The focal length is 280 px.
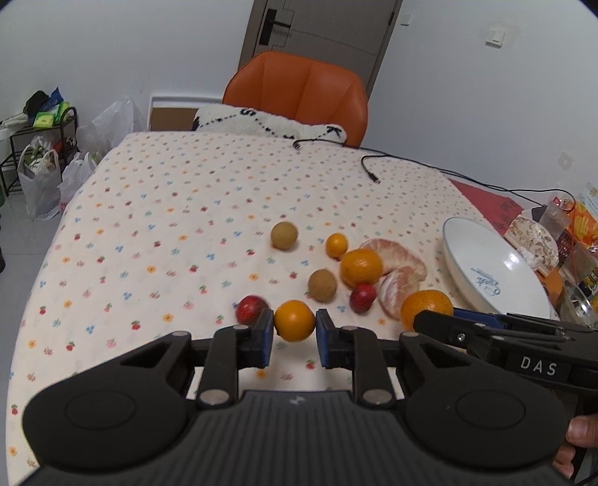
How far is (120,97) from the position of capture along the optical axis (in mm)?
1208

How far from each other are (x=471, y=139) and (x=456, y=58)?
446 mm

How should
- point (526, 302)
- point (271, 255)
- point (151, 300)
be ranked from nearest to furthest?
point (151, 300), point (271, 255), point (526, 302)

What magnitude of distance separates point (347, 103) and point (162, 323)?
33.96 inches

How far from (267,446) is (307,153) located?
1.588ft

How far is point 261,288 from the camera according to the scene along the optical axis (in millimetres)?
232

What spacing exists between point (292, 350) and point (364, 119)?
2.640 ft

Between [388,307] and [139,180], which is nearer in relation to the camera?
[388,307]

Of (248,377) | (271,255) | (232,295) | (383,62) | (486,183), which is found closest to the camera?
(248,377)

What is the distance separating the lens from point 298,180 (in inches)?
15.46

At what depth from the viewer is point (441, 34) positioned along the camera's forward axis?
0.98 meters

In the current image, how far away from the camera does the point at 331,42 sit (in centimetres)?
133.8

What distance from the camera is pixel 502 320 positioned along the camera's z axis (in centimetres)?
16.7

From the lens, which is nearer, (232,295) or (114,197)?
(232,295)

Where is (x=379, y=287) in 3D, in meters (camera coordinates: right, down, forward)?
(0.082, 0.037, 0.269)

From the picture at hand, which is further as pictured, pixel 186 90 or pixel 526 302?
pixel 186 90

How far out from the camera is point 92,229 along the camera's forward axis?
224 mm

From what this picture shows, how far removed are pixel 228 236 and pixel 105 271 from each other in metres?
0.12

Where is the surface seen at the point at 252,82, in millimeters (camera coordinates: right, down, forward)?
(-148, -548, 781)

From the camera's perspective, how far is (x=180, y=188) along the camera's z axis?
1.013 ft

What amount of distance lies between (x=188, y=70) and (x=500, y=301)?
1705 millimetres

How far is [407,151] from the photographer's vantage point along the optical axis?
54.13 inches

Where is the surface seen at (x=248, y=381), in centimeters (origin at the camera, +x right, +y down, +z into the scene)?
(-3.2, 8.7, 16.9)
